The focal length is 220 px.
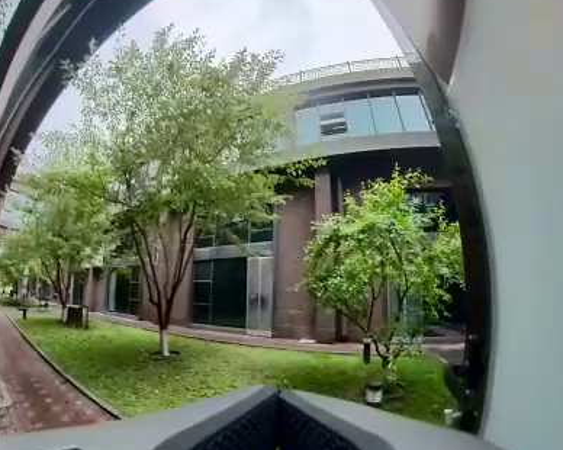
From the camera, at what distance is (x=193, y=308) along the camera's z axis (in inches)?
286.75

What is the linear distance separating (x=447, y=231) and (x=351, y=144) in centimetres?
477.5

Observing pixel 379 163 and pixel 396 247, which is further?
pixel 379 163

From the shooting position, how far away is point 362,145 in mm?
6477

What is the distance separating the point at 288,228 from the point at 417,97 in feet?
21.693

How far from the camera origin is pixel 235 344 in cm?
479.4

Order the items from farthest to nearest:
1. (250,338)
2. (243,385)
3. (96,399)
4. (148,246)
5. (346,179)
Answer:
(346,179) → (250,338) → (148,246) → (243,385) → (96,399)

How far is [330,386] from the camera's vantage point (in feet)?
7.807

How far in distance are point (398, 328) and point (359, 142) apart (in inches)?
225.41

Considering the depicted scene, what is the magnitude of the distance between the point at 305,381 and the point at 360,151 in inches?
246.07

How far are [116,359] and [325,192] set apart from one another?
6.618 m

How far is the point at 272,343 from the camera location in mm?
5116

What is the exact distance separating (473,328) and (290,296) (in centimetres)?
628.6

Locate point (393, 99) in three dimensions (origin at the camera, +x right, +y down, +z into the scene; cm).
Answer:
(394.9, -464.3, 712.1)

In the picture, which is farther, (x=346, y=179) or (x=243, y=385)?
(x=346, y=179)

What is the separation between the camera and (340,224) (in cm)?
296.7

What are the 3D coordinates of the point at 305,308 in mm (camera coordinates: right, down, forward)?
(712, 2394, 5917)

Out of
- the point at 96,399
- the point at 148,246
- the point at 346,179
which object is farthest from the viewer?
the point at 346,179

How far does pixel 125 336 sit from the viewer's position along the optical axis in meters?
4.593

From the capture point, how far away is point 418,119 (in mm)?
6559

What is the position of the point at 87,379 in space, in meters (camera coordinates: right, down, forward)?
(-2.741, 1.981, 1.869)

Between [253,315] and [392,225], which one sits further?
[253,315]

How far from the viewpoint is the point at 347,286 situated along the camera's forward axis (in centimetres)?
226.0
